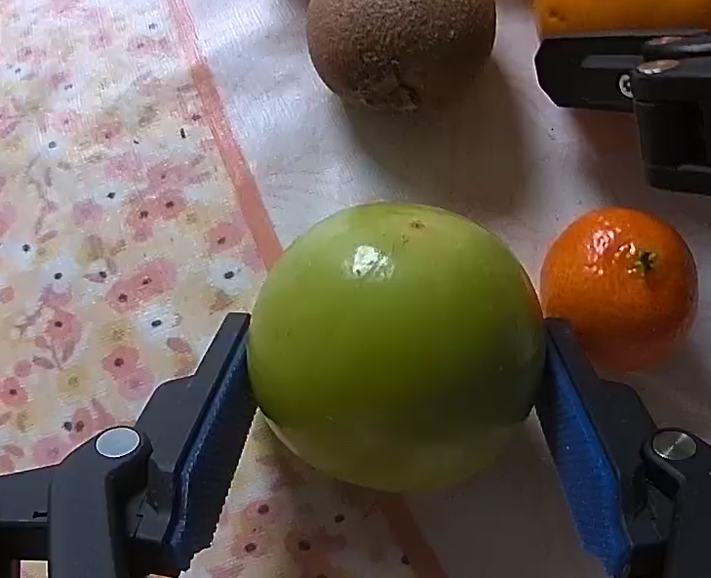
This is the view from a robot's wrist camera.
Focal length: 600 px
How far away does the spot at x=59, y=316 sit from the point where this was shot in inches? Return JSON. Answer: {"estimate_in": 5.3}
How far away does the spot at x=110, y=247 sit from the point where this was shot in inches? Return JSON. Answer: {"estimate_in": 5.5}
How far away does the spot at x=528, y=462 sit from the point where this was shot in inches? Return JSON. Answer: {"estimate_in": 5.0}
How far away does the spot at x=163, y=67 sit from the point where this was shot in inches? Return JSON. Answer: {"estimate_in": 6.2}
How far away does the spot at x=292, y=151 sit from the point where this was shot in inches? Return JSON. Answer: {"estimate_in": 5.9}
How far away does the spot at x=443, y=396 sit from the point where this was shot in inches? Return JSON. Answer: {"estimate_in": 3.5}
